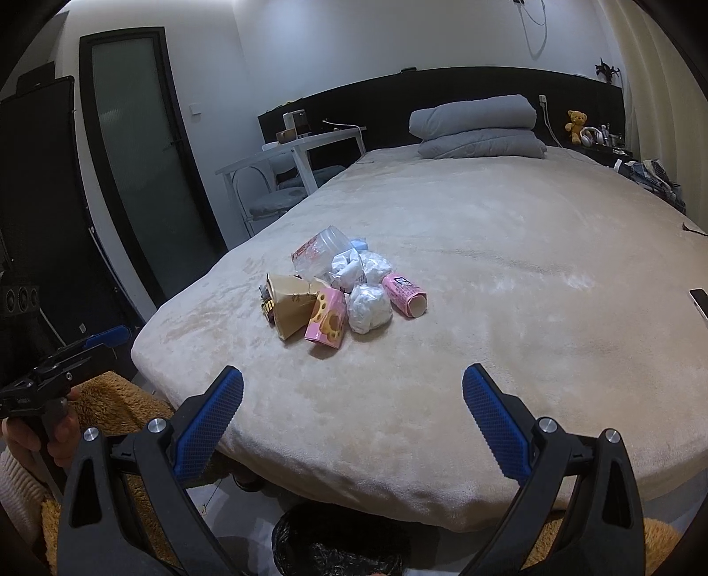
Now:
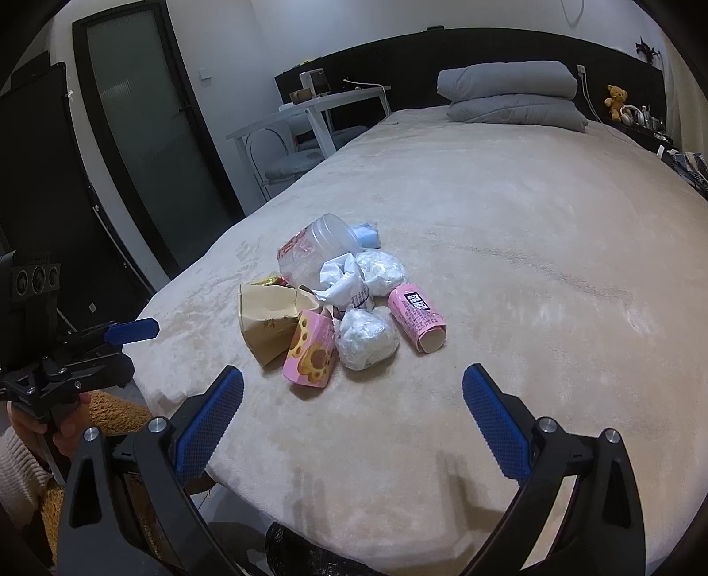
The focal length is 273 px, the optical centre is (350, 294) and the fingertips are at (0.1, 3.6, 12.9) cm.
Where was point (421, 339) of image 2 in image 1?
[410, 304]
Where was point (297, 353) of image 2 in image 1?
[318, 319]
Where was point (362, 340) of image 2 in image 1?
[368, 302]
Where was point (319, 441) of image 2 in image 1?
[339, 386]
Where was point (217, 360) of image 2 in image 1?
[239, 343]
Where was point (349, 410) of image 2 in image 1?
[360, 361]
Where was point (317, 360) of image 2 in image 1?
[334, 324]
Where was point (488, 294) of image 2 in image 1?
[455, 278]
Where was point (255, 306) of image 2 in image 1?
[284, 286]
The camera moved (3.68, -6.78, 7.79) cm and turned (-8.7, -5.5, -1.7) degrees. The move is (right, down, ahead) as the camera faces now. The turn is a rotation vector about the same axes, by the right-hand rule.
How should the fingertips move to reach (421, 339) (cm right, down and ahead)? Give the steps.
In image 1: (410, 304)
Lens distortion: small
Without the rotation = (410, 304) rotated by (8.7, 5.5, 1.7) degrees = (439, 264)
Shift in y = 264 - 339 = -75 px
Pixels from centre = 264 - 294 = -30 px
Depth = (focal length * move down - pixels from centre * move ahead) / shift = (273 * (-6.78) - (-30) * 7.79) / (-75) = (-1850.94 - (-233.7)) / (-75) = -1617.24 / (-75) = 21.6 cm
Right of the camera ~ 5.8 cm
Down from the camera ~ 3.7 cm
Offset = (right, down, depth) - fingertips = (5.8, 3.7, 21.6) - (0.1, 3.6, 12.9) = (5.7, 0.1, 8.7) cm
Between the fingers? no
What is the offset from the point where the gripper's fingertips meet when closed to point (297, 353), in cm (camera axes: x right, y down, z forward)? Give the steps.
In image 1: (318, 319)
Lens distortion: small
Without the rotation = (318, 319) rotated by (8.7, 5.5, 1.7) degrees = (344, 277)
Shift in y = 277 - 353 = -76 px
Pixels from centre = 277 - 294 = -17 px
Depth = (focal length * move down - pixels from centre * move ahead) / shift = (273 * (-6.78) - (-17) * 7.79) / (-76) = (-1850.94 - (-132.43)) / (-76) = -1718.51 / (-76) = 22.6 cm
Right of the camera ~ -4.6 cm
Down from the camera ~ 5.1 cm
Offset = (right, down, depth) - fingertips = (-4.6, 5.1, 22.6) - (0.1, 3.6, 12.9) = (-4.7, 1.5, 9.7) cm
Between the fingers? no
